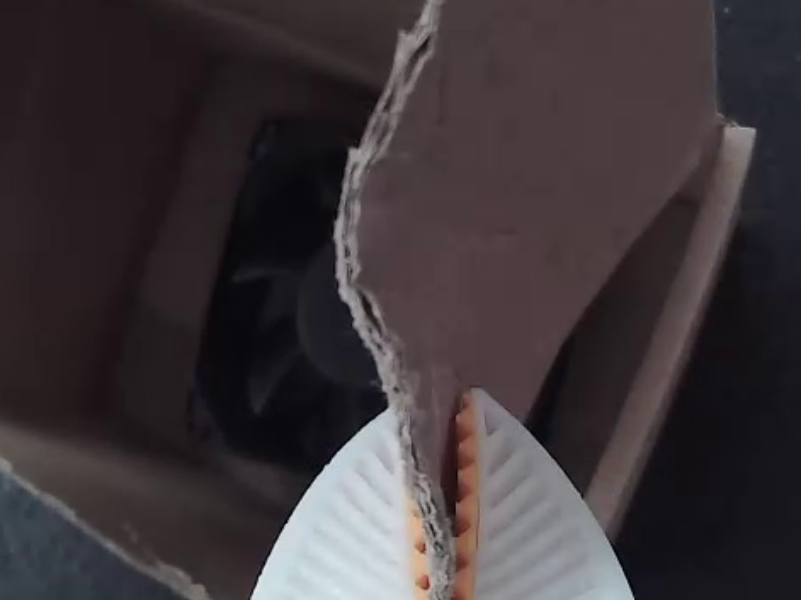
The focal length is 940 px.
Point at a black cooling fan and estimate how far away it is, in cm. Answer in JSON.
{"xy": [272, 328], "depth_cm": 25.4}
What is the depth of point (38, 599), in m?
0.290
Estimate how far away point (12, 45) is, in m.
0.213
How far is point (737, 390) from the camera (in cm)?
23.8
